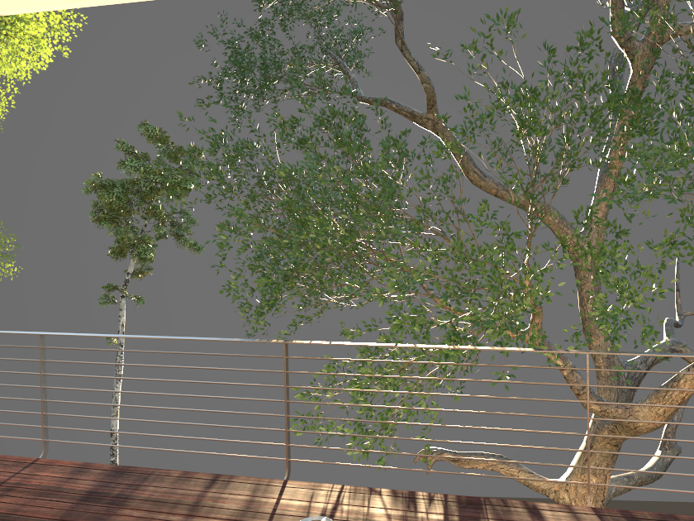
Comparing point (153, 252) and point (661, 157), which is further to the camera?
point (153, 252)

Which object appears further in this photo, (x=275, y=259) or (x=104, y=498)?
(x=275, y=259)

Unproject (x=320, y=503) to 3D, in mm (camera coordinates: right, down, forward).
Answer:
(-128, 1233, 3782)

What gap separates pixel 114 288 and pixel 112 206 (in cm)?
271

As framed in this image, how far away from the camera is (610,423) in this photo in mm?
10568

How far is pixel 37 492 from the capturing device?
4143 millimetres

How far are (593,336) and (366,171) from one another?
226 inches

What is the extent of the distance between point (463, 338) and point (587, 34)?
3031 mm

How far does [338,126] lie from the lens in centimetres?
955

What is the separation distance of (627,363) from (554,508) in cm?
849

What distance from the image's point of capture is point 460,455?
11784 mm

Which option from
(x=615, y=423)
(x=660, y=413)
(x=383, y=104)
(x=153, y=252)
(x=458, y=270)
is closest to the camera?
(x=458, y=270)

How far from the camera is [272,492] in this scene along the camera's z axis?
3.96 meters

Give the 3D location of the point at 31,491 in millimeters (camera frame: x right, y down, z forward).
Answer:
(-1686, 1241, 4159)

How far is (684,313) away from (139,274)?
16.5 m

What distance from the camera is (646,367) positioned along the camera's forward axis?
1126 centimetres

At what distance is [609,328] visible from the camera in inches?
259

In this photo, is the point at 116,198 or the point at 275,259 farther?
the point at 116,198

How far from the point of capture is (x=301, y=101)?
8583 mm

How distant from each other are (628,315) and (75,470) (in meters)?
4.45

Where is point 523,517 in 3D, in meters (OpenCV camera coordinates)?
(0.85, 1.23, 3.47)

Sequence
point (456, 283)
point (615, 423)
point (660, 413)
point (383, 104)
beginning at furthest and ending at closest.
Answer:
point (383, 104) → point (615, 423) → point (660, 413) → point (456, 283)

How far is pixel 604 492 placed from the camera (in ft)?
35.8
